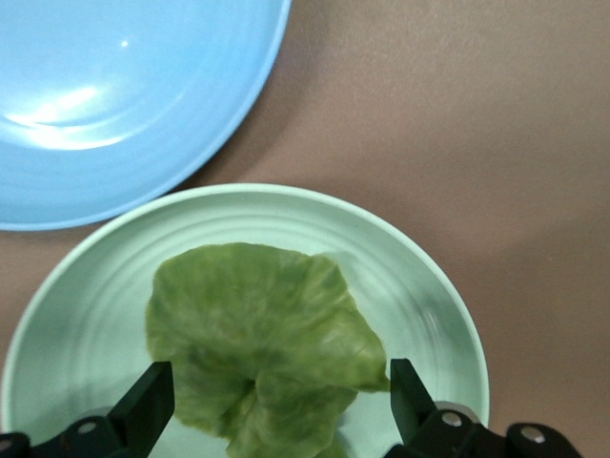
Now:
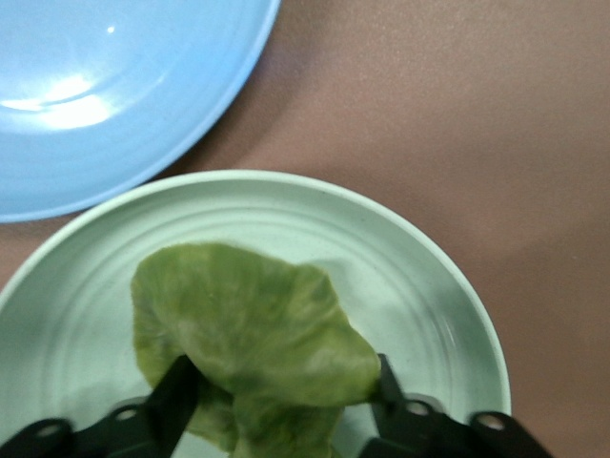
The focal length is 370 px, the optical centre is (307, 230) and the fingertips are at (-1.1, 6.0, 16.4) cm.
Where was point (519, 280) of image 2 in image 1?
[500, 279]
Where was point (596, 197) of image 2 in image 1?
[570, 204]
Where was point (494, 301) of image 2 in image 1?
[477, 299]
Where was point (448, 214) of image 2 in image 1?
[434, 220]
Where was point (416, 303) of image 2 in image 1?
[405, 300]
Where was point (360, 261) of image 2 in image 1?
[355, 263]
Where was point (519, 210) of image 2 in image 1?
[500, 216]
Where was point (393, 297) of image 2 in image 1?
[384, 293]
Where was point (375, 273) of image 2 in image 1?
[368, 273]
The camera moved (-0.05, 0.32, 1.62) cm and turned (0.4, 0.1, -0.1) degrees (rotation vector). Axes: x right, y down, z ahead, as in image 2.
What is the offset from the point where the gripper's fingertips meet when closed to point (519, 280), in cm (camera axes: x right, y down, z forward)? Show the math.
In image 1: (500, 279)
Lens distortion: small
Without the rotation = (500, 279) rotated by (-0.4, -0.1, 0.1) degrees = (499, 282)
Shift in x = 499 − 519 = -20 px
Pixels from centre = 499 − 307 = 192 px
Depth = (focal length × move right − pixels from centre × move ahead) ÷ shift = (370 × (-0.05) − 192 × 1.62) ÷ (-20) = (-18.5 − 311.04) ÷ (-20) = -329.54 ÷ (-20) = 16.5 cm
Right of the camera = (x − centre x) × depth ÷ focal length = (519 − 307) × 16.5 ÷ 370 = 9.5 cm
Down from the camera = (y − centre y) × depth ÷ focal length = (280 − 230) × 16.5 ÷ 370 = 2.2 cm
Offset = (right, down, depth) − fingertips = (9.5, 2.2, 16.5) − (-1.1, 6.0, 16.4) = (10.6, -3.8, 0.1) cm
Would the fingertips close on that exact spot? no
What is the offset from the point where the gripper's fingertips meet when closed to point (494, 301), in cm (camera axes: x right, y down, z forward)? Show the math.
In image 1: (477, 299)
Lens distortion: small
Without the rotation = (477, 299) rotated by (-0.4, -0.1, 0.1) degrees = (476, 302)
Shift in x = 476 − 494 = -18 px
Pixels from centre = 476 − 307 = 169 px
Depth = (focal length × move right − pixels from centre × move ahead) ÷ shift = (370 × (-0.05) − 169 × 1.62) ÷ (-18) = (-18.5 − 273.78) ÷ (-18) = -292.28 ÷ (-18) = 16.2 cm
Right of the camera = (x − centre x) × depth ÷ focal length = (494 − 307) × 16.2 ÷ 370 = 8.2 cm
Down from the camera = (y − centre y) × depth ÷ focal length = (301 − 230) × 16.2 ÷ 370 = 3.1 cm
Offset = (right, down, depth) − fingertips = (8.2, 3.1, 16.2) − (-1.1, 6.0, 16.4) = (9.3, -2.9, -0.2) cm
Would the fingertips close on that exact spot? no
